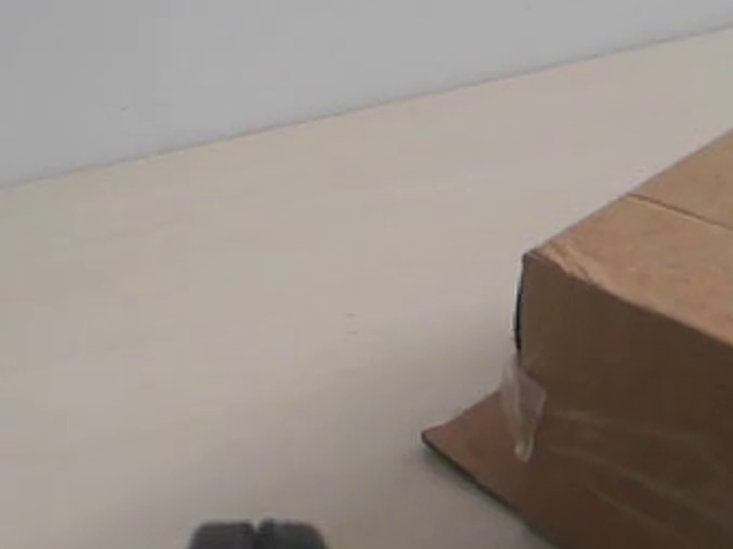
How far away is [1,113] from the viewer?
0.621 metres

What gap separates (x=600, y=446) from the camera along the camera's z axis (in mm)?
311

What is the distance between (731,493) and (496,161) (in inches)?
13.22

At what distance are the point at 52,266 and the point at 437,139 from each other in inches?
9.12

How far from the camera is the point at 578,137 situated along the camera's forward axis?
1.994 feet

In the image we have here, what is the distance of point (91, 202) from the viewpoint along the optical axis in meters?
0.613

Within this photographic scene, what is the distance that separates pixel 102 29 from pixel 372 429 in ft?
1.065

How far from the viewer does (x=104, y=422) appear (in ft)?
1.418

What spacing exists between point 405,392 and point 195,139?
0.298 m

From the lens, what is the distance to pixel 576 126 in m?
0.619

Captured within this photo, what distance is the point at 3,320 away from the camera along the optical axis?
1.673 feet

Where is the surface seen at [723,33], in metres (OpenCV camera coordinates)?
(0.223, -0.152, 0.713)

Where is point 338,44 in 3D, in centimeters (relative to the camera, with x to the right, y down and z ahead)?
(-1.8, -14.1, 65.9)

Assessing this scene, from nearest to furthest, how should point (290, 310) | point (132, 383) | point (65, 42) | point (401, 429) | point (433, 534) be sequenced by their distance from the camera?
point (433, 534), point (401, 429), point (132, 383), point (290, 310), point (65, 42)

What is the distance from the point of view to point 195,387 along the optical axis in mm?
446

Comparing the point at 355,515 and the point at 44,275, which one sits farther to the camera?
the point at 44,275

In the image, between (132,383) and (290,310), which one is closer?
(132,383)

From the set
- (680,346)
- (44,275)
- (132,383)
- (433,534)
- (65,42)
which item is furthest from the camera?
(65,42)

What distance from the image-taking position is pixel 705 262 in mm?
296

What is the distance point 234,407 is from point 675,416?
19.9 centimetres

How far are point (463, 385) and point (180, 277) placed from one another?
6.67 inches

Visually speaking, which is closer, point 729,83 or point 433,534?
point 433,534

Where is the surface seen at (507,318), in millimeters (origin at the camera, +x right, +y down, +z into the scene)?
(60, 19, 465)
